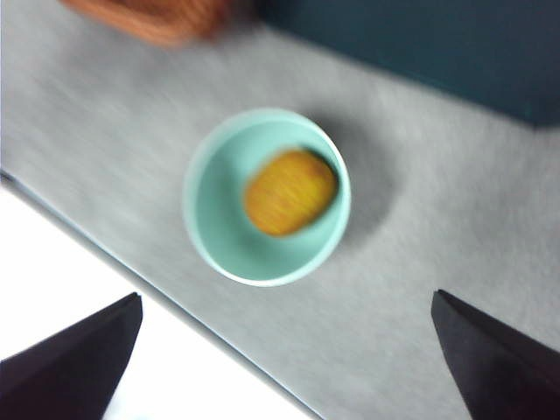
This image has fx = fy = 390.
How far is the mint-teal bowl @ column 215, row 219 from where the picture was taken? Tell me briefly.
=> 30.5 cm.
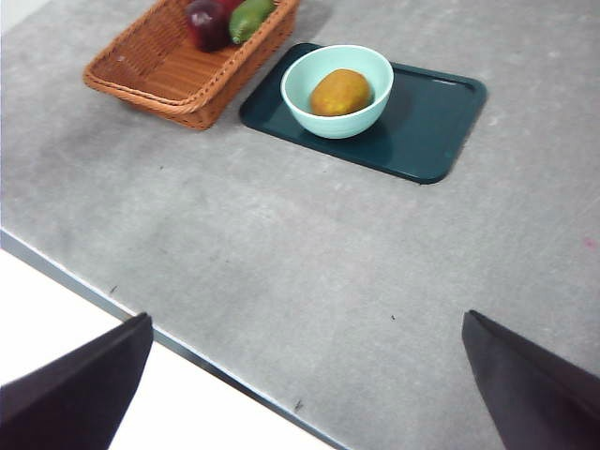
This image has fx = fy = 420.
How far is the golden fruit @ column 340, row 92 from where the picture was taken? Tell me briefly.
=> 45.9 cm.
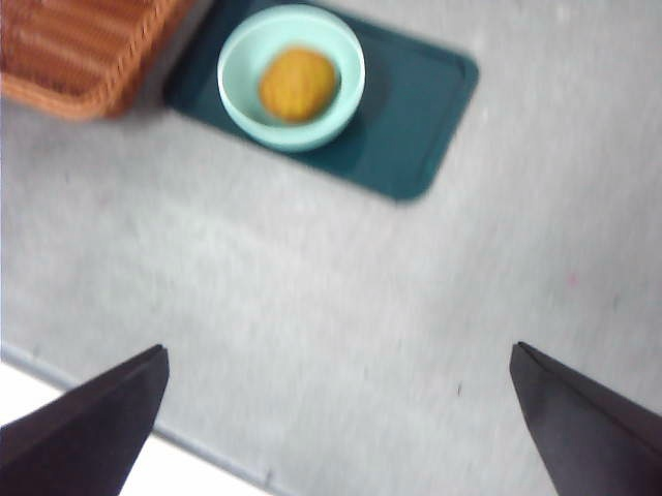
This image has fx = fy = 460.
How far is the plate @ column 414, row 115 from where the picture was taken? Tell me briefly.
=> 42.9 cm.
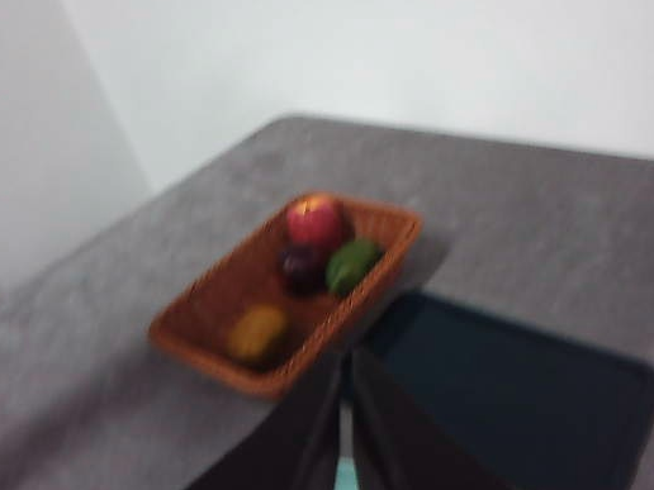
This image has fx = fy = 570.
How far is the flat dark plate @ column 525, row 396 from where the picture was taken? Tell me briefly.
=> 50.8 cm.
